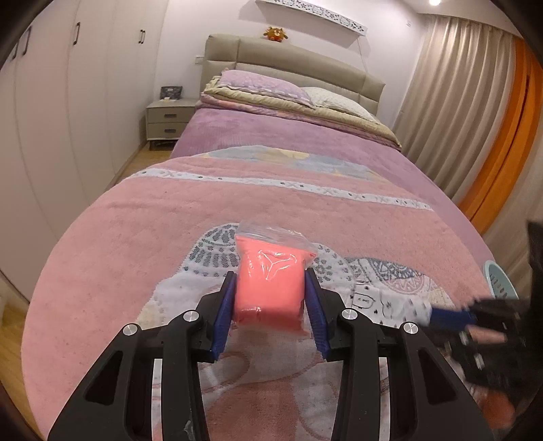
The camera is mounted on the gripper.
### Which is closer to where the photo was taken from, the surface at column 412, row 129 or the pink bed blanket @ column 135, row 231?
the pink bed blanket @ column 135, row 231

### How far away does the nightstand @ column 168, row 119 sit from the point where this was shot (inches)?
57.9 in

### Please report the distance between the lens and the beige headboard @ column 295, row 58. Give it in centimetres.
142.2 cm

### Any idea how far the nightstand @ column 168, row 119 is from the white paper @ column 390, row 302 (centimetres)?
192.6 cm

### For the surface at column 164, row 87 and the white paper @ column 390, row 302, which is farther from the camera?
the surface at column 164, row 87

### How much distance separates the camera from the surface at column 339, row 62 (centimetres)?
152.1 cm

